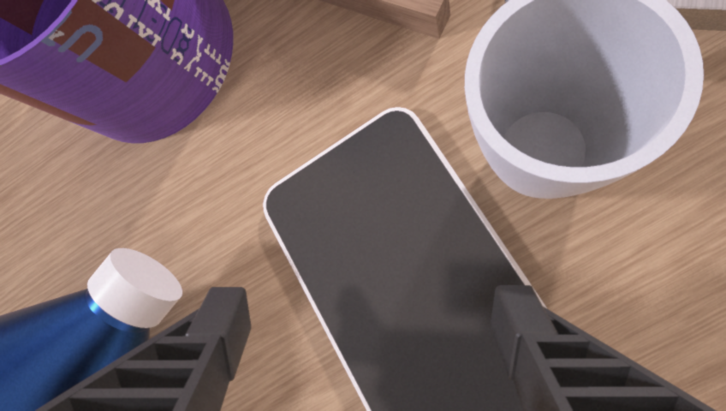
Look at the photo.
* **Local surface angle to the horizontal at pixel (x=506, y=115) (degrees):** 80
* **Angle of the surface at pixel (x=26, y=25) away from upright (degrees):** 0
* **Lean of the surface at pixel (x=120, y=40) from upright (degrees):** 0
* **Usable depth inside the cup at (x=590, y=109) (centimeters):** 6.4
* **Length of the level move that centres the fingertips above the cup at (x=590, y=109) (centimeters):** 7.8
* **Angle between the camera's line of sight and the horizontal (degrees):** 73
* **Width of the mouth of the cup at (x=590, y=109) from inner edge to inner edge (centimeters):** 4.6
